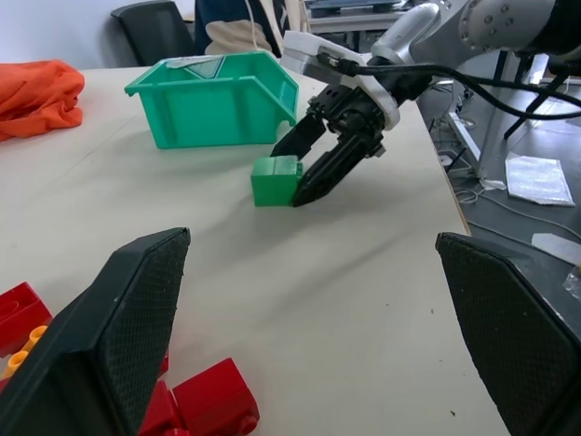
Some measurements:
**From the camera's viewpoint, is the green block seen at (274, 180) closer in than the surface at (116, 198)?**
yes

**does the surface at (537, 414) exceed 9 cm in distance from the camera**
no

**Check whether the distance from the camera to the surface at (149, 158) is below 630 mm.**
yes

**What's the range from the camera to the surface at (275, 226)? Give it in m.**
Estimated at 0.295 m.

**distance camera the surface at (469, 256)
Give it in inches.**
The camera is 3.4 in from the surface at (469, 256).

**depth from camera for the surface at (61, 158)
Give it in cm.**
Looks like 45.6 cm.

